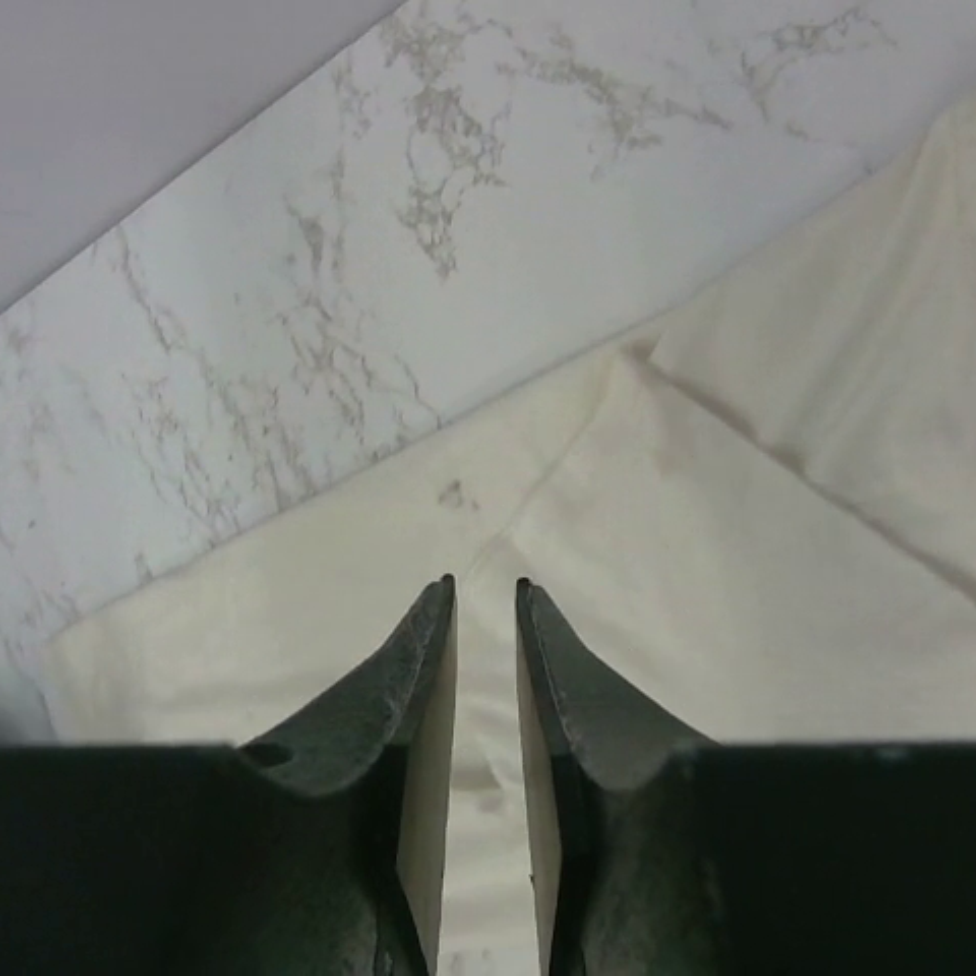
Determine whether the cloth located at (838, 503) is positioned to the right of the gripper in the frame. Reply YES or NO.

YES

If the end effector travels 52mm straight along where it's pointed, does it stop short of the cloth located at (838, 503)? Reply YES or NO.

YES

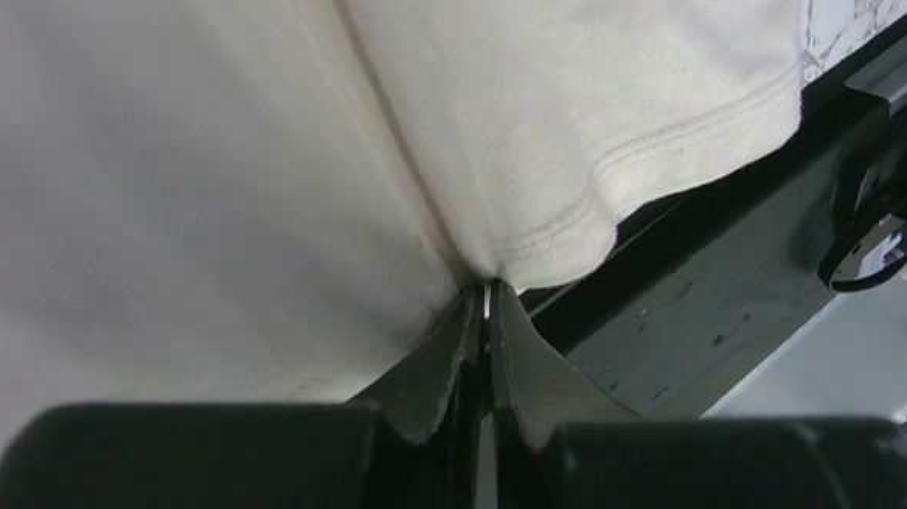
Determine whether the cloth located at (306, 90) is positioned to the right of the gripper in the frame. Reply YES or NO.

NO

